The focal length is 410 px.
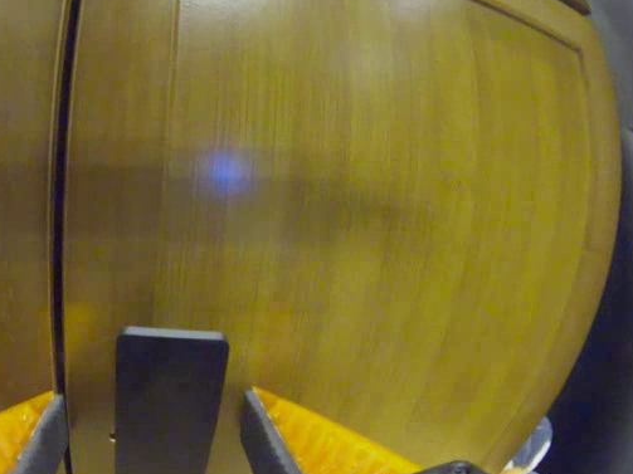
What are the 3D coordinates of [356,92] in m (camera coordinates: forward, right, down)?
(0.137, 0.018, -0.057)

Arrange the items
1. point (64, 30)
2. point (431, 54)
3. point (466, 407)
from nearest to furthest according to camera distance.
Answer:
point (64, 30) < point (431, 54) < point (466, 407)

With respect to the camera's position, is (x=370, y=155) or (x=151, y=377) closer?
(x=151, y=377)

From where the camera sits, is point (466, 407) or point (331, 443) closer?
point (331, 443)

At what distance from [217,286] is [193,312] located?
0.01 m

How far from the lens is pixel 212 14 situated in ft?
0.37

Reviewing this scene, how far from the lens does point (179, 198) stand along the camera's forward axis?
0.12 meters

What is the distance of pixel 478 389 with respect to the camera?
19.2 cm

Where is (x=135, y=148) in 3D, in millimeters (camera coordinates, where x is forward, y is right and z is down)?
(107, -51, -30)

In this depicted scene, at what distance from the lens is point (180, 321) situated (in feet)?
0.42

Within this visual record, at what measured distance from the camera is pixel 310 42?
127mm

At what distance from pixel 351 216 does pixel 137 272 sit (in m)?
0.08

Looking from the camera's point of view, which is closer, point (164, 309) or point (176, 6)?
point (176, 6)

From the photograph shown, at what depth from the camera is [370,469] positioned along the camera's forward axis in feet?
0.30

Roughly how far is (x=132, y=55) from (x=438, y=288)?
148 millimetres

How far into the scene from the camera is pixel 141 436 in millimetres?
109

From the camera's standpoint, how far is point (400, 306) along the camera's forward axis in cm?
15.9

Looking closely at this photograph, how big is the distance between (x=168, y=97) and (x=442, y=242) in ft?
0.39

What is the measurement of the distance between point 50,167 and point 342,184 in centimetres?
9.5

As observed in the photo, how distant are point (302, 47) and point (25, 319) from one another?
0.462 feet

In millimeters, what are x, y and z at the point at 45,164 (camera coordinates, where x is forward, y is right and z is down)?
(94, -75, -25)

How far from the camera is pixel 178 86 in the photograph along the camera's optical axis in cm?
11.2

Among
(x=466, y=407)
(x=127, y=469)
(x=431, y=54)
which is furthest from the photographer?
(x=466, y=407)
